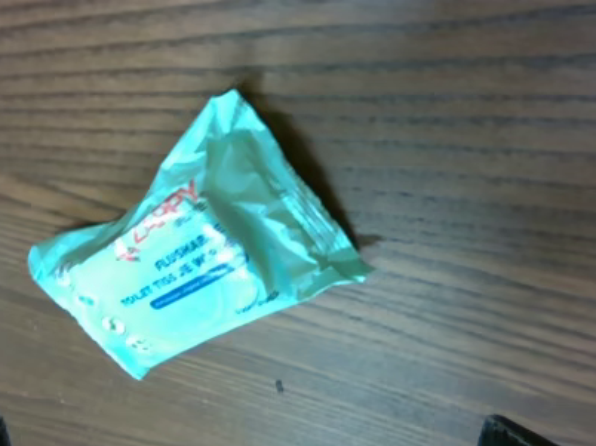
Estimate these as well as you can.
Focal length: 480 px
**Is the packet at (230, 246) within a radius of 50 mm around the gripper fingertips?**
no

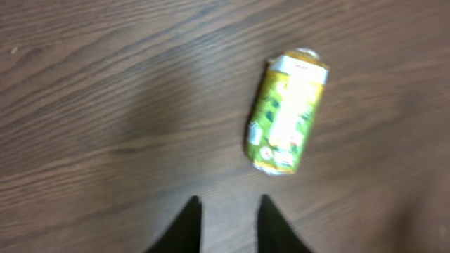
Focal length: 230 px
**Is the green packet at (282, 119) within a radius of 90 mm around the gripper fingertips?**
no

